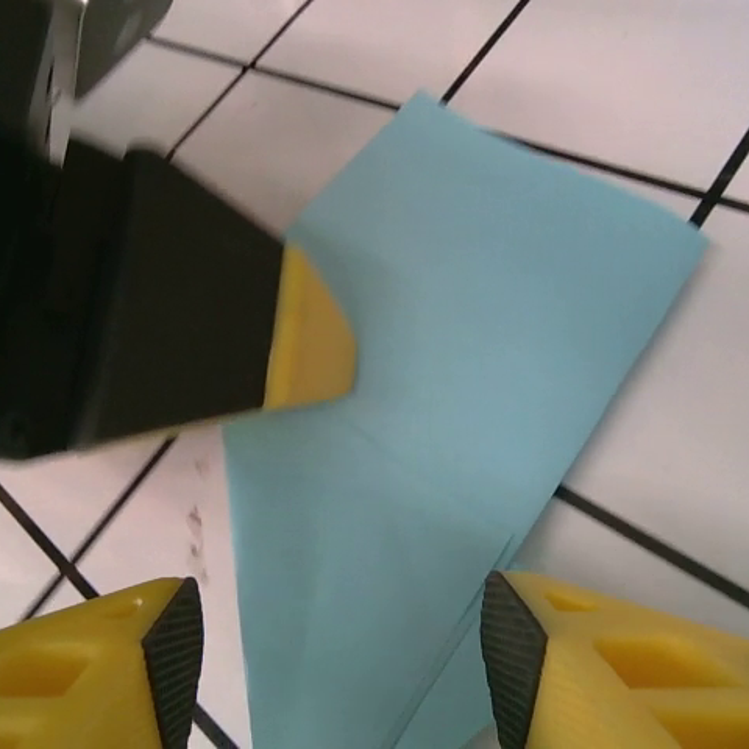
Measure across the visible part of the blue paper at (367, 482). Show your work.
Real size ≈ 18.8 cm
Opposite edges: (249, 706), (540, 156)
Apparent size = sqrt((540 - 249)^2 + (706 - 156)^2) = 622 px
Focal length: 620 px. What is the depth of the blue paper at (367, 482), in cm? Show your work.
Distance from the camera = focal length * real size / apparent size = 620 * 18.8 / 622 = 18.7 cm
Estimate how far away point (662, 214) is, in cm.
18.2
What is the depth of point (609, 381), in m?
0.165
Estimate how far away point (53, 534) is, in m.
0.200
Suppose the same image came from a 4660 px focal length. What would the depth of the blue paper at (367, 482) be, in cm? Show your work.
Distance from the camera = focal length * real size / apparent size = 4660 * 18.8 / 622 = 140.8 cm
